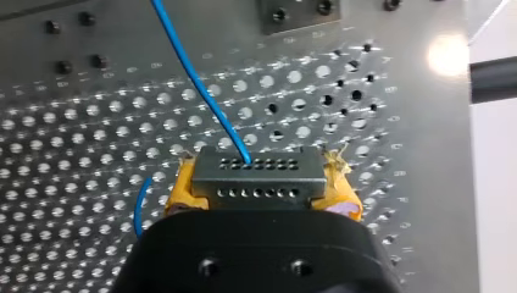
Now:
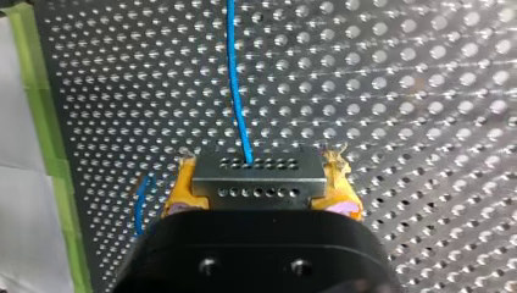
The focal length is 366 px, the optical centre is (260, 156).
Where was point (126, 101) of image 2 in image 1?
out of view
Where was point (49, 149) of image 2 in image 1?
out of view
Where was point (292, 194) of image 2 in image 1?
moved
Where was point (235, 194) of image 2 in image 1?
moved
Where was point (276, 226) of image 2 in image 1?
on the gripper
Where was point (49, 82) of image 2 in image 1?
out of view
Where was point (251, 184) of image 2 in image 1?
moved
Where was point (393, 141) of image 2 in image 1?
[27, 266]
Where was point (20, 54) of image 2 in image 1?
out of view
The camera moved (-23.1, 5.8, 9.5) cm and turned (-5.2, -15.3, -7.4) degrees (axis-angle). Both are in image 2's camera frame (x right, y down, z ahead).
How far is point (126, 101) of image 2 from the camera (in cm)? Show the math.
In image 1: out of view, so can't triangulate
Depth by eye ≈ 41.1 cm
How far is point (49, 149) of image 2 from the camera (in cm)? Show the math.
In image 1: out of view, so can't triangulate
Depth by eye ≈ 49.3 cm
